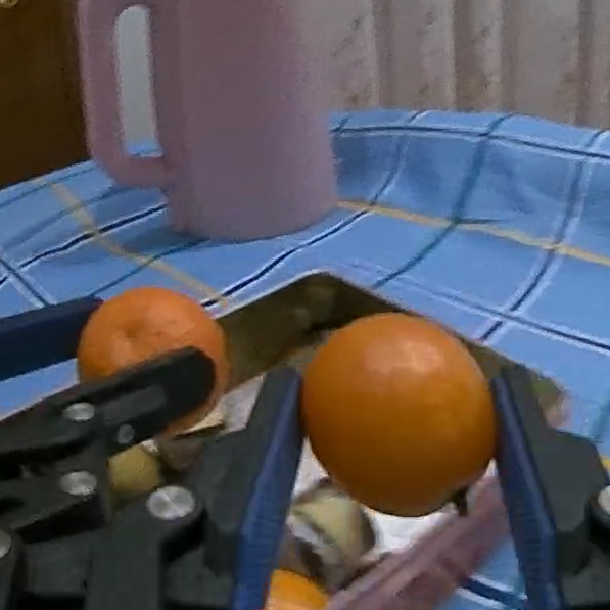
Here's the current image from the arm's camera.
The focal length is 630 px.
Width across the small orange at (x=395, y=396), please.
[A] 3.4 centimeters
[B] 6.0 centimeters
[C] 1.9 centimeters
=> [A] 3.4 centimeters
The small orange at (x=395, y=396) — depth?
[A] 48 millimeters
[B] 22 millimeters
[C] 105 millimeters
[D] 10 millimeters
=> [C] 105 millimeters
